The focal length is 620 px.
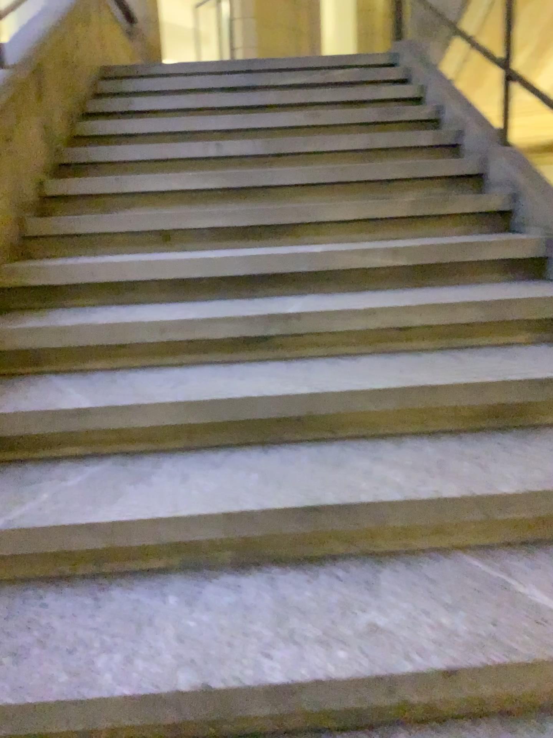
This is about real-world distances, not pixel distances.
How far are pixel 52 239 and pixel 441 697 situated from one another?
204cm

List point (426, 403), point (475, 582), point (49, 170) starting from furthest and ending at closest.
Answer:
point (49, 170)
point (426, 403)
point (475, 582)

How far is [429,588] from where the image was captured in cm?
126

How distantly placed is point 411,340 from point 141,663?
48.2 inches

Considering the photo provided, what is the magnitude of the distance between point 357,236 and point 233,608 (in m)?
1.63

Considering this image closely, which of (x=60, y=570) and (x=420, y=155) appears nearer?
(x=60, y=570)

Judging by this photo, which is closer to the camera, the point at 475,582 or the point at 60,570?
the point at 475,582

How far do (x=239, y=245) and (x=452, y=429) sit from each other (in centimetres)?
118

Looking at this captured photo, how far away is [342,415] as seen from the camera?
1660 mm

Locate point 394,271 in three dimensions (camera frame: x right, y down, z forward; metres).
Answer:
(0.44, -0.33, 2.28)

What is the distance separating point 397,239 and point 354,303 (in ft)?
2.11

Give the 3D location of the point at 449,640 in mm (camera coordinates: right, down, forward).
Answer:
(311, 499, 1104)

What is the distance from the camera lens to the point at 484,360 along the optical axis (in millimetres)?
1732

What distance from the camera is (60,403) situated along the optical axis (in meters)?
1.61

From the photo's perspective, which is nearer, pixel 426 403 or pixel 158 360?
pixel 426 403

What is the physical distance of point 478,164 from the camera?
8.79 ft

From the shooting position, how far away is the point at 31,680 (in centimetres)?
106

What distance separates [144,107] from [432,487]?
291cm

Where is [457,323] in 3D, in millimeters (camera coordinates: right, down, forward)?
(568, -118, 1919)

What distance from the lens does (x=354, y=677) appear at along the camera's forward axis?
3.42ft

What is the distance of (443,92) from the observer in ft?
11.0

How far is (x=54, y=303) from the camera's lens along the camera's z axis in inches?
82.8

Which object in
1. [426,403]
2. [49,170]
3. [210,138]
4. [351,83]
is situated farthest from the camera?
[351,83]
